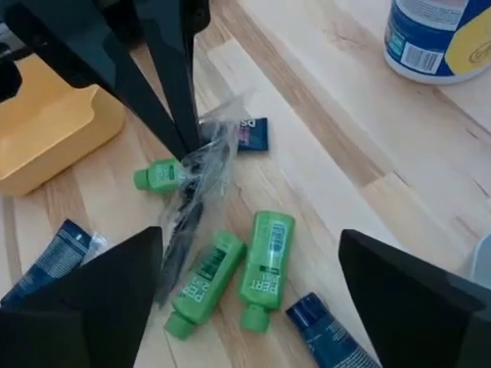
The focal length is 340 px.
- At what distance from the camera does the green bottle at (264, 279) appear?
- around 10.9 inches
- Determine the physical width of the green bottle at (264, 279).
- around 1.3 inches
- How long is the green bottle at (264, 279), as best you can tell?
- around 3.9 inches
